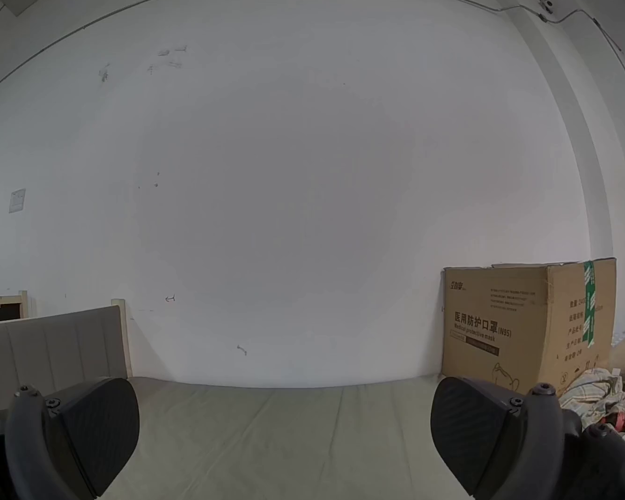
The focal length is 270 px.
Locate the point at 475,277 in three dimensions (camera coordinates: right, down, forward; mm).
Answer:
(626, 105, 895)

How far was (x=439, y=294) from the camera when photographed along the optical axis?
1.142 meters

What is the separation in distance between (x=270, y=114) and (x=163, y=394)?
1.349 metres

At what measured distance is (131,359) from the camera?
102.3cm

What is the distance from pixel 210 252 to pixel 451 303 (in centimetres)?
109.0

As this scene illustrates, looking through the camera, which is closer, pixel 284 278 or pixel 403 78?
pixel 284 278

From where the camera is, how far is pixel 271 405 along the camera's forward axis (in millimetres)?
876

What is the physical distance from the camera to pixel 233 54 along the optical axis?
3.860 feet

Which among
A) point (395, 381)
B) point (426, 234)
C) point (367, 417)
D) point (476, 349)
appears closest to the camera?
point (367, 417)

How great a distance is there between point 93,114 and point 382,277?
189.2cm

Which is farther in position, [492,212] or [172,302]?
[492,212]

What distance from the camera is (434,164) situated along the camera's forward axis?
1.182 m

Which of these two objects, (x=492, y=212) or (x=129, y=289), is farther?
(x=492, y=212)

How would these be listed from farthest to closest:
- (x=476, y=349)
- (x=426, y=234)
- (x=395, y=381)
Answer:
(x=426, y=234) → (x=395, y=381) → (x=476, y=349)

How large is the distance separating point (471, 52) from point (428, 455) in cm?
213.9

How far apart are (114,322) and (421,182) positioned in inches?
61.42

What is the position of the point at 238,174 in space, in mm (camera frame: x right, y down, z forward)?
(-329, -342, 1129)

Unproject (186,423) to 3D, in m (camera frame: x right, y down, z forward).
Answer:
(-0.400, 0.576, 0.681)

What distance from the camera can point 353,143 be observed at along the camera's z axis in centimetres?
116.7

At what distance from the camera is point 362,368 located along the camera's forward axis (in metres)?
1.096

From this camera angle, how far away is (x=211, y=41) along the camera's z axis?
46.36 inches

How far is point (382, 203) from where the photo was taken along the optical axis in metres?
1.154

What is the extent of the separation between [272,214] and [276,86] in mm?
680
